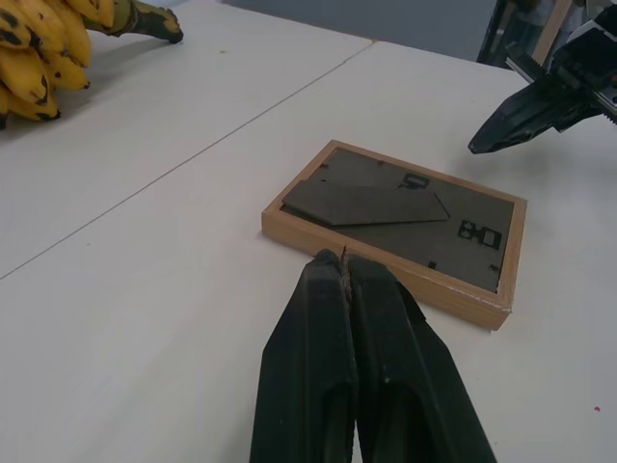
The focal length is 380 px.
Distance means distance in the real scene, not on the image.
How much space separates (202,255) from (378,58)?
17.52 inches

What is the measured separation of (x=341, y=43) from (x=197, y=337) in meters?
0.541

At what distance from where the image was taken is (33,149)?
333 mm

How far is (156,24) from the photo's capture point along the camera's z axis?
516 millimetres

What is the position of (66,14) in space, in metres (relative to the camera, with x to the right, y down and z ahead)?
(-0.226, -0.207, 0.355)

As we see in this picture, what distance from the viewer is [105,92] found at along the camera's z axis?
0.427 metres

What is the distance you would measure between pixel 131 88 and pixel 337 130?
0.246 metres

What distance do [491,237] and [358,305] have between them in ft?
0.683

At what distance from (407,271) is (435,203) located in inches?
2.71

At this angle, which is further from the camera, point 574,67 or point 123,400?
point 574,67

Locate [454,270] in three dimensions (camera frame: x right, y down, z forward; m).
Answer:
(0.087, 0.021, 0.226)

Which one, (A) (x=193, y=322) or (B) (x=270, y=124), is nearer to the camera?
(A) (x=193, y=322)

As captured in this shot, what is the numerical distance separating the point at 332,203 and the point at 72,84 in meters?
0.311

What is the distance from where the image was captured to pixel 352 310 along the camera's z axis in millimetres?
73

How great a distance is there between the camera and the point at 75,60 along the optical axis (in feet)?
1.264

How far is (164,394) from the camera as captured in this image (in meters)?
0.187

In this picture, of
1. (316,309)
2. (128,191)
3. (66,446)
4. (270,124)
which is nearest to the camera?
(316,309)

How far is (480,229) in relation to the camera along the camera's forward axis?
0.253 m

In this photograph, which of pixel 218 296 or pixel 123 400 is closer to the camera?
pixel 123 400

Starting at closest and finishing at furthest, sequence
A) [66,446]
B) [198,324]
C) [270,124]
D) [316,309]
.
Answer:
[316,309] → [66,446] → [198,324] → [270,124]

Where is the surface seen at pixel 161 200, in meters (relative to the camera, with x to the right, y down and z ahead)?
(-0.112, -0.026, 0.294)

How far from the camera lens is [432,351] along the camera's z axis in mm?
66

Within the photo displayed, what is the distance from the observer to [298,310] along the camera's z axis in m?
0.071
